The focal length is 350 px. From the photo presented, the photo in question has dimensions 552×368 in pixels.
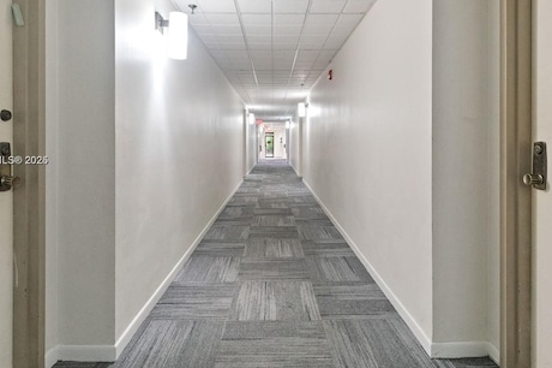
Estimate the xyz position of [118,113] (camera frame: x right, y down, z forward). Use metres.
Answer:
(-0.82, -0.37, 1.80)

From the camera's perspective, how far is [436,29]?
1750 millimetres

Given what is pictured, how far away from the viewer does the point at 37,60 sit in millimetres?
1597

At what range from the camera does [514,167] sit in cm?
165

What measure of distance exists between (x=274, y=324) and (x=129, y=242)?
39.6 inches

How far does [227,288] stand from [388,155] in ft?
5.18

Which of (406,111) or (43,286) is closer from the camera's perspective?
(43,286)

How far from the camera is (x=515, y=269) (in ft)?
5.52

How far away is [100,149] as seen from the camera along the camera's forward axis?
1772 mm

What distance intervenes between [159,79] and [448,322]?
2.35m

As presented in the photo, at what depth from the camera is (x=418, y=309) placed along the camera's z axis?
205 centimetres

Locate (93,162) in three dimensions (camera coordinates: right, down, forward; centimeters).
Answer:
(-93, -11, 178)

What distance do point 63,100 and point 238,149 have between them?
6686 millimetres

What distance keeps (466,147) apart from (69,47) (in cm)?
211

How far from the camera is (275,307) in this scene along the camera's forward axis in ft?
8.01

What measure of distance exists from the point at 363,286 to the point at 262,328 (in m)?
0.98

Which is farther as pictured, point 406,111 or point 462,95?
point 406,111

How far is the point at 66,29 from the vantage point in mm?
1723

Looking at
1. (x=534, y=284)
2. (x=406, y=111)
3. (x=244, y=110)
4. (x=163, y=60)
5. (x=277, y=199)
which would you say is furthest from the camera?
(x=244, y=110)

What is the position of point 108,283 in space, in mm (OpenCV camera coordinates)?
(-855, 501, 1821)

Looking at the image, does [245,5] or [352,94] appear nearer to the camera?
[245,5]

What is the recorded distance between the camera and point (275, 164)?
56.8 ft

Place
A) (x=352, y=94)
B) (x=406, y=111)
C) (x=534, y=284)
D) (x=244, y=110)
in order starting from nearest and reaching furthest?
(x=534, y=284), (x=406, y=111), (x=352, y=94), (x=244, y=110)
